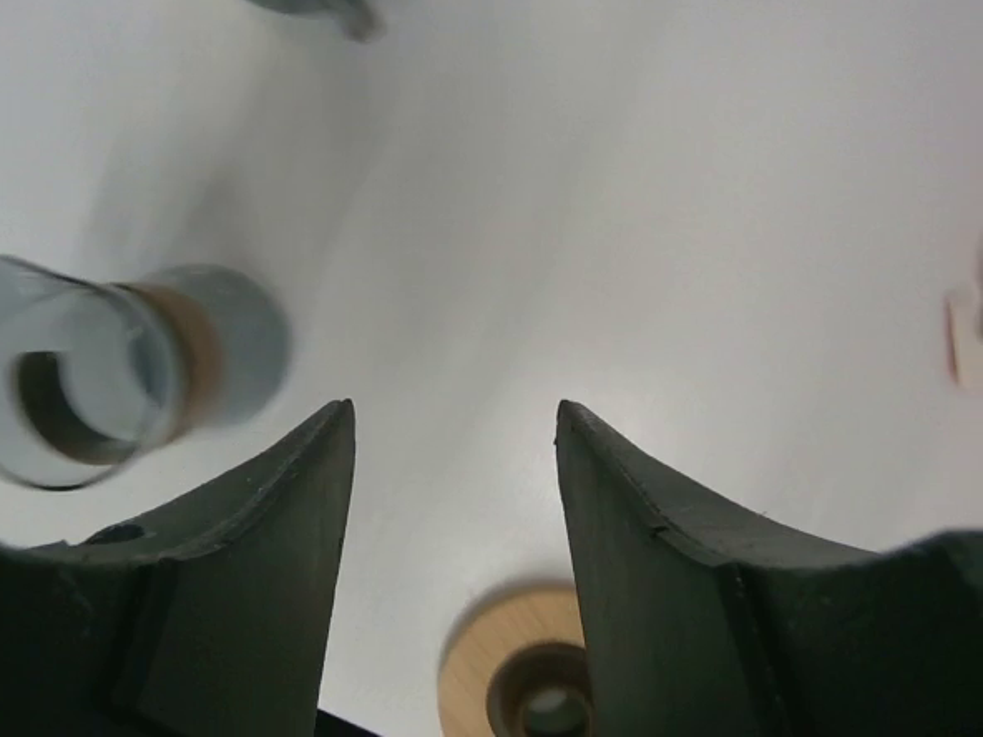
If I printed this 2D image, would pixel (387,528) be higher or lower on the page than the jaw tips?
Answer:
lower
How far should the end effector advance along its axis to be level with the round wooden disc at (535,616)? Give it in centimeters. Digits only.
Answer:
2.0
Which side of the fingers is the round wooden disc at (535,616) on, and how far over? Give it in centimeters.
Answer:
4.1 right
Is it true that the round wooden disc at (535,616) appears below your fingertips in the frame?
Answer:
yes
